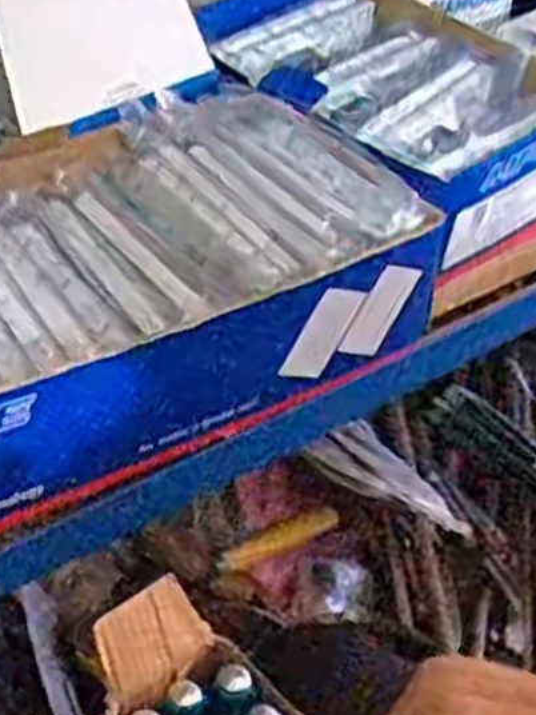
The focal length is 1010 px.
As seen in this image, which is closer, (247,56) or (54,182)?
(54,182)

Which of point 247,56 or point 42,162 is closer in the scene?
point 42,162

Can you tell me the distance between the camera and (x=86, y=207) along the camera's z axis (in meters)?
0.52

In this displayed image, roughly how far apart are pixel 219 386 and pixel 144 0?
0.24 metres

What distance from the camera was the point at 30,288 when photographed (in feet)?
1.55

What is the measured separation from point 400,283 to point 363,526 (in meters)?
0.58

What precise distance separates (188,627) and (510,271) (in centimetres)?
33.4

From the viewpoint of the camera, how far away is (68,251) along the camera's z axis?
0.49m

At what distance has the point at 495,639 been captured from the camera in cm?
99.6

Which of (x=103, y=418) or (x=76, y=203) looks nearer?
(x=103, y=418)

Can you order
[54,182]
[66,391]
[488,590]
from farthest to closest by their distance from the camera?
1. [488,590]
2. [54,182]
3. [66,391]

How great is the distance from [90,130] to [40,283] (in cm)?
11.0

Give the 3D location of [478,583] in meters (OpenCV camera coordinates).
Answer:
(0.208, 0.225, 1.008)

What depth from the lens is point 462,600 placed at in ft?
3.31

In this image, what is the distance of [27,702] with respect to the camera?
0.88 metres

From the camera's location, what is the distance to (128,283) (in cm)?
47.4

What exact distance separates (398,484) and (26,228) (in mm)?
572

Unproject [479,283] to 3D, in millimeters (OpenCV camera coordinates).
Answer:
(125, -43, 614)

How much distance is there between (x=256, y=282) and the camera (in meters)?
0.46

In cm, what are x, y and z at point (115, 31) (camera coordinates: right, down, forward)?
(-8.4, -17.7, 56.1)

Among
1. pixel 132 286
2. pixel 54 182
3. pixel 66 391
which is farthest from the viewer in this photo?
pixel 54 182

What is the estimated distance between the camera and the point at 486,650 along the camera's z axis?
994mm

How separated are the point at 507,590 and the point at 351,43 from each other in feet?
1.90
